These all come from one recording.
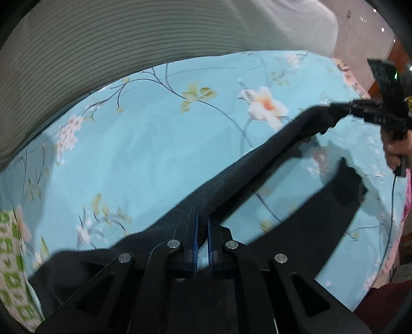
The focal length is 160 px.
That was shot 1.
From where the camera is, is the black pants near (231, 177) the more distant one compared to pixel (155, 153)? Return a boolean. false
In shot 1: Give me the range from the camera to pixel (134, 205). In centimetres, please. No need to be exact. I'd say 22cm.
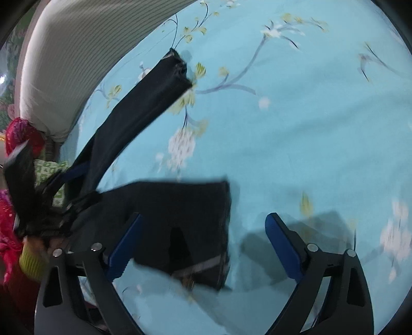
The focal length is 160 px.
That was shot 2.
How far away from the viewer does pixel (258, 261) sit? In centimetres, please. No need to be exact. About 12cm.
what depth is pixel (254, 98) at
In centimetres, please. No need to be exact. Roughly 15cm.
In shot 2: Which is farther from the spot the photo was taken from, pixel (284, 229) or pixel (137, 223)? Looks like pixel (137, 223).
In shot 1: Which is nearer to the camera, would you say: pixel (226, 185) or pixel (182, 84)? The closer one is pixel (226, 185).
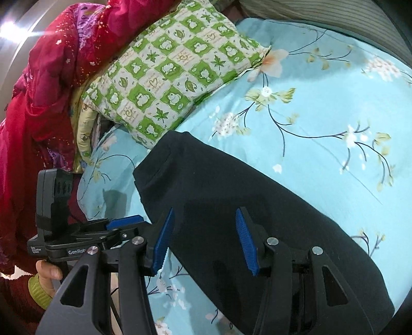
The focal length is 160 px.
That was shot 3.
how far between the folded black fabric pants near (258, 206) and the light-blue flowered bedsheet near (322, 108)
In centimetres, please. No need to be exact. 16cm or so.
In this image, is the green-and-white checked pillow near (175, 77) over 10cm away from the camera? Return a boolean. true
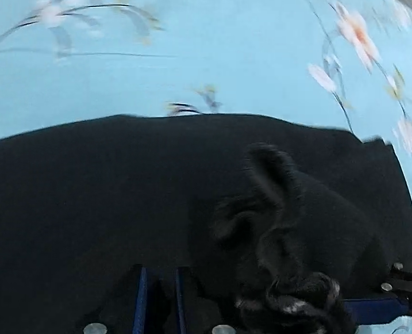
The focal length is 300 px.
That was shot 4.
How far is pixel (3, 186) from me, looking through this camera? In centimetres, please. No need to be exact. Estimated at 10cm.
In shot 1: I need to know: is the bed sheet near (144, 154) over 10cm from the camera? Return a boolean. true
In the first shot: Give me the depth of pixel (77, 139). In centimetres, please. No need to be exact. Around 23cm.
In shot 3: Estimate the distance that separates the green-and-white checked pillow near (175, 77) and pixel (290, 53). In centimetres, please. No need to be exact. Looks like 22cm.
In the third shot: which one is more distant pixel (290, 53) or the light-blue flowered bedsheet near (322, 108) The farther one is pixel (290, 53).
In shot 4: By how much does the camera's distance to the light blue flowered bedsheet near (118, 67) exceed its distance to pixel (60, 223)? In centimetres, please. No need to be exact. Around 8cm, I think.
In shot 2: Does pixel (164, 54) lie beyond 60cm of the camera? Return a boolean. false
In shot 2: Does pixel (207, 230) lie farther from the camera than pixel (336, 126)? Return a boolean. true
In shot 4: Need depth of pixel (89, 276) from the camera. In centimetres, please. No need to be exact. Its depth is about 11cm.
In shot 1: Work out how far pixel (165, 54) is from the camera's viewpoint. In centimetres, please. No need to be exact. 26cm from the camera.
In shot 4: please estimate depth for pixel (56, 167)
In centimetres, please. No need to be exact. I'd say 12cm.
